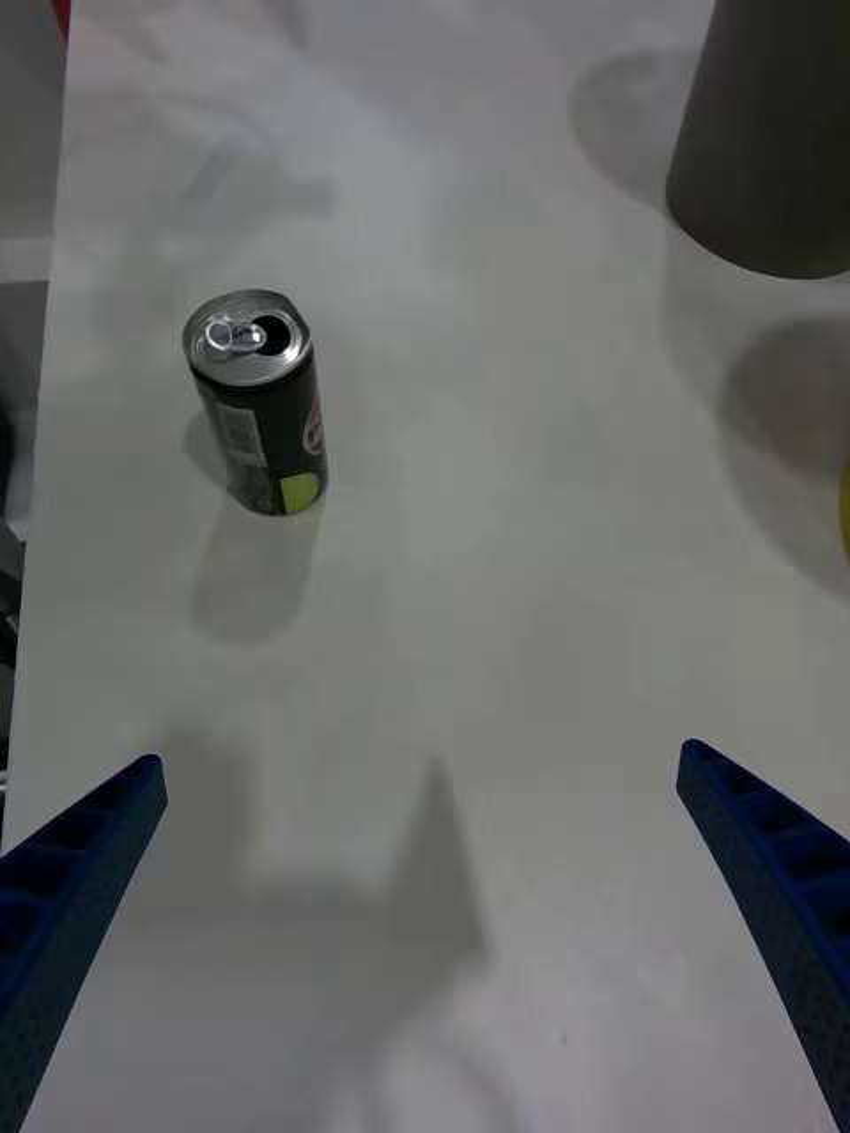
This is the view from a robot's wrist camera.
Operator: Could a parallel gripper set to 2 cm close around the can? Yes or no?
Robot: No
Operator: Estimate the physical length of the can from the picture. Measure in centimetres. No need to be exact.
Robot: around 11 cm
